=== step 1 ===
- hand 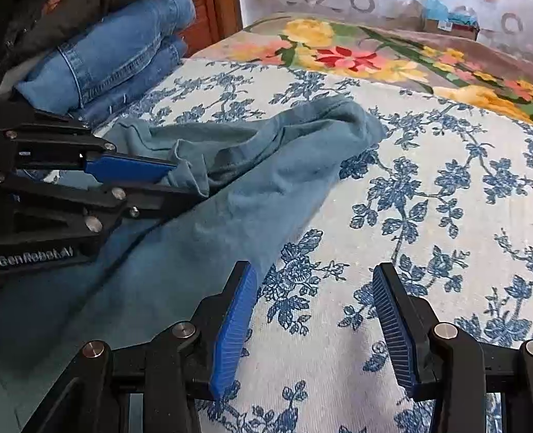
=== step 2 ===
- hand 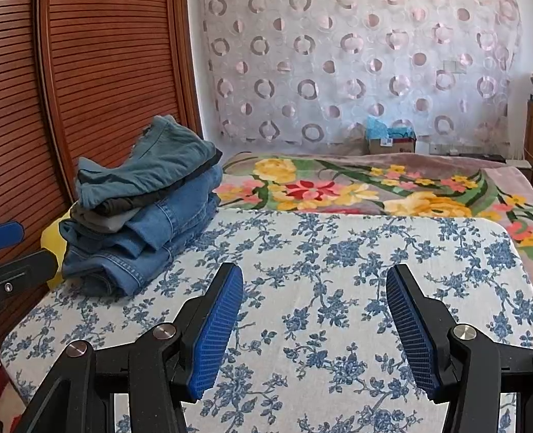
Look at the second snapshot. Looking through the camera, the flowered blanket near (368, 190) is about 49.5 inches away.
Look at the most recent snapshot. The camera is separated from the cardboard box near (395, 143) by 73.7 inches.
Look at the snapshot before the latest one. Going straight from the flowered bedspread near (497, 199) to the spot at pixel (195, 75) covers 12.8 inches.
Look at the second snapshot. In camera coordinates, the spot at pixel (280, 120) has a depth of 89.2 inches.
